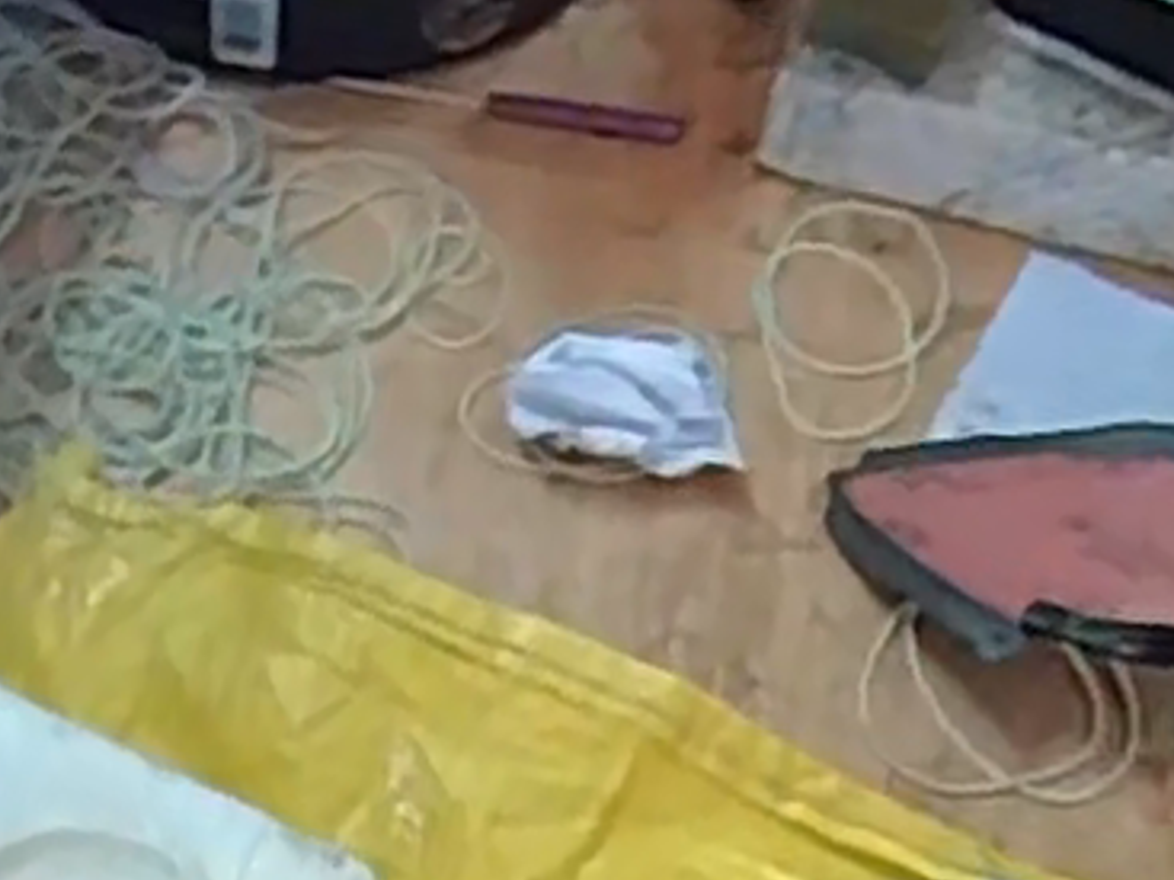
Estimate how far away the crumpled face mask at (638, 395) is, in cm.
70.3
